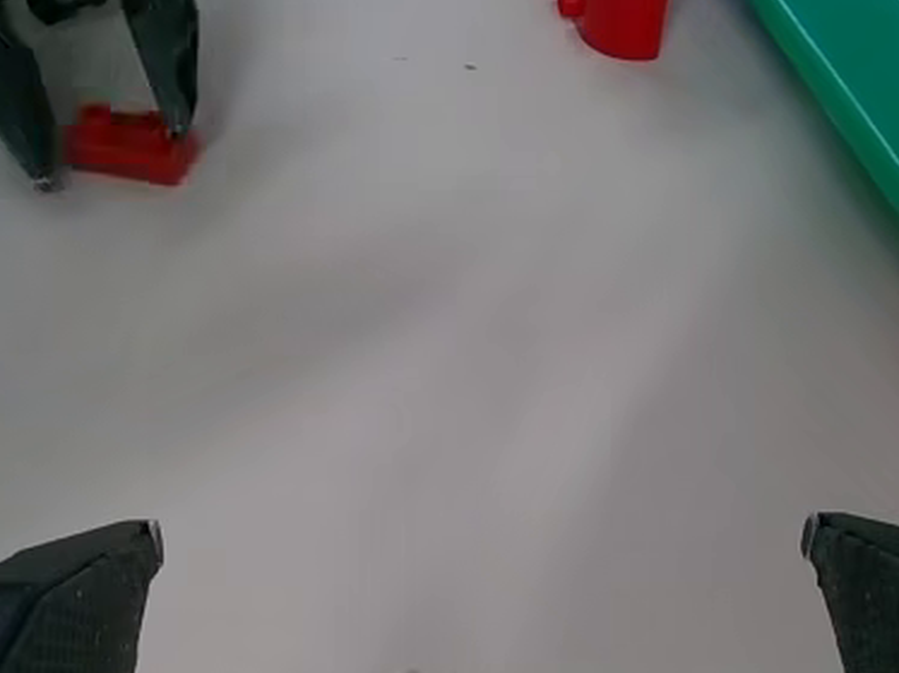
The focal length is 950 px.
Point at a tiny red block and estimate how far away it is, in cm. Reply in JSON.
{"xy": [116, 145], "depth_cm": 24.6}
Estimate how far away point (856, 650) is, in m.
0.09
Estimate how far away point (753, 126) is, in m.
0.26
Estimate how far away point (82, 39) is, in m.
0.28
